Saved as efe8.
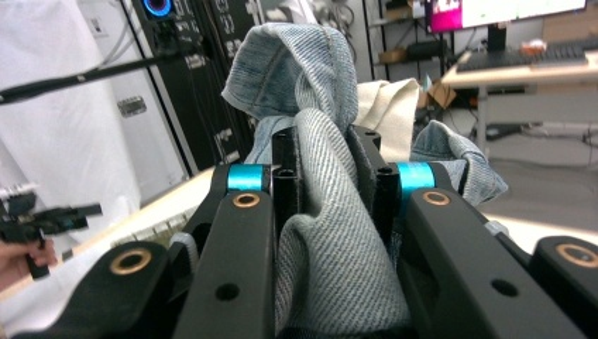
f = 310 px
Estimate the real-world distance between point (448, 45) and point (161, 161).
Straight line: 2.63 m.
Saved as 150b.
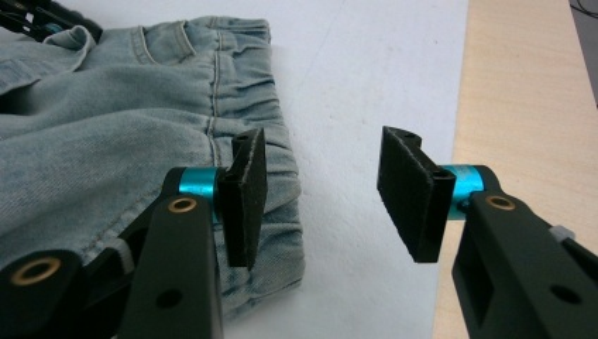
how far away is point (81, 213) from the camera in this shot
Point (81, 213) sits about 0.17 m away.
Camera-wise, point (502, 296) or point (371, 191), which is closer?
That would be point (502, 296).
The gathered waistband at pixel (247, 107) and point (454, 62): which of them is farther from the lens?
Point (454, 62) is more distant.
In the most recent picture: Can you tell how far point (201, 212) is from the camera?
Roughly 0.07 m from the viewpoint.
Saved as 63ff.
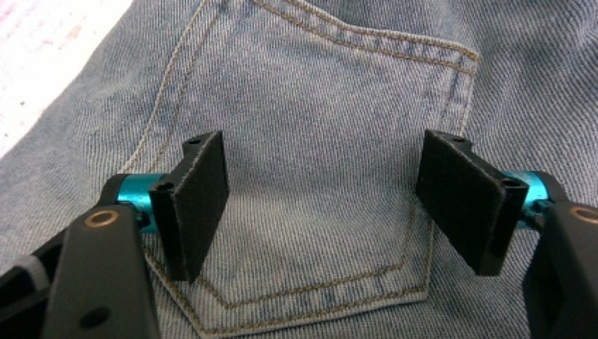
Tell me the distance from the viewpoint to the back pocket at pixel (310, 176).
It's roughly 0.11 m from the lens.
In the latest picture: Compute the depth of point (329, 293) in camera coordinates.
0.09 m, roughly.
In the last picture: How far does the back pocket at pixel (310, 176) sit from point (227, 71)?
About 0.05 m.
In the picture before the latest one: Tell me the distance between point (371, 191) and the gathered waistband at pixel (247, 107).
Estimated: 0.11 m.
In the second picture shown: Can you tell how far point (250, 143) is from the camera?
Roughly 0.10 m from the viewpoint.
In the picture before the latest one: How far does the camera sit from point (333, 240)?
Roughly 0.18 m.
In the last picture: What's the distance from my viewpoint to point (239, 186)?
Looks like 0.11 m.
